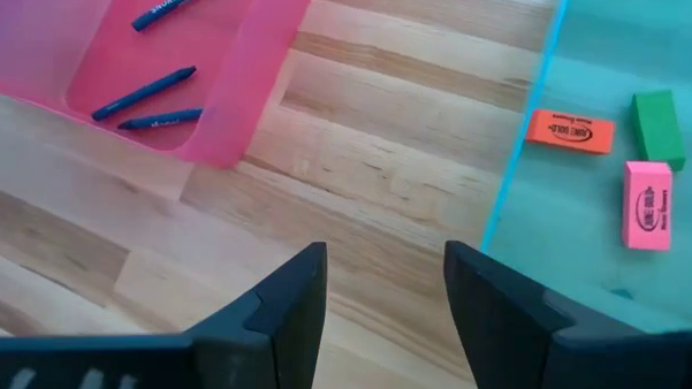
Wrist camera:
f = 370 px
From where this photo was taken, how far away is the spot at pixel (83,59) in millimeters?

approx. 311 mm

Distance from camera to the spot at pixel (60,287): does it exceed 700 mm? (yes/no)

no

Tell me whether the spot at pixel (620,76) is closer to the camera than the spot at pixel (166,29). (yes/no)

yes

